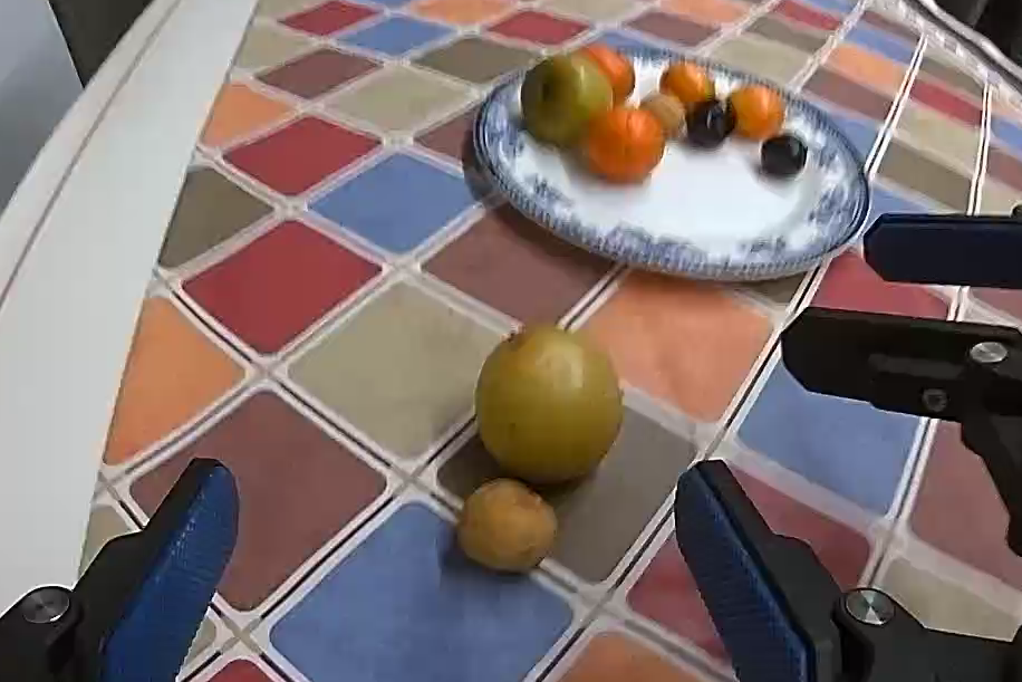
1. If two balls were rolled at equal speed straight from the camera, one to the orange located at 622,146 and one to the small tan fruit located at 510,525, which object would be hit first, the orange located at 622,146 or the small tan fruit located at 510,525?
the small tan fruit
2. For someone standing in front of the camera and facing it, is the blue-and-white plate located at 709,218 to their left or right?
left
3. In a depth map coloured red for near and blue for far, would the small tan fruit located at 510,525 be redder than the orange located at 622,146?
yes
